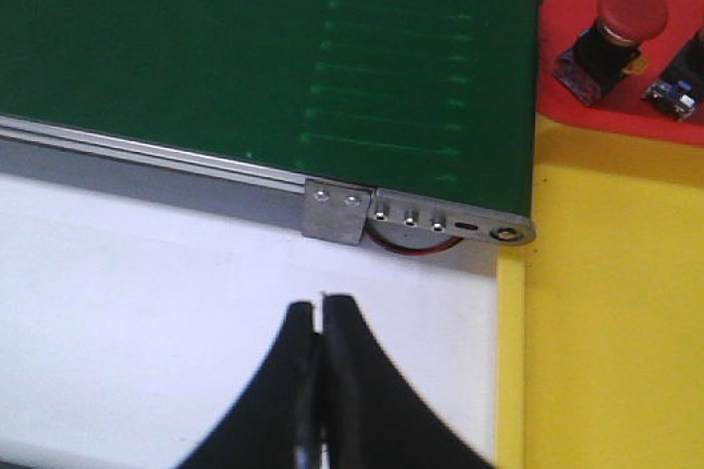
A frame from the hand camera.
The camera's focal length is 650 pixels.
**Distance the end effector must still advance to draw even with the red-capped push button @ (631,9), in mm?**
274 millimeters in the pointing direction.

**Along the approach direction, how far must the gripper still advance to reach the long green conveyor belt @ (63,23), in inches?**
Roughly 10.1 inches ahead of the tips.

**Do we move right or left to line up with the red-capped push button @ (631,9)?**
That's right.

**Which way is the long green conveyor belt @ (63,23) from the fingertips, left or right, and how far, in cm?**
Should be 13.9 centimeters left.

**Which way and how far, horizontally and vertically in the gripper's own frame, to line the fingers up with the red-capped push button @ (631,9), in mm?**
Move the gripper 169 millimeters right and 26 millimeters up.

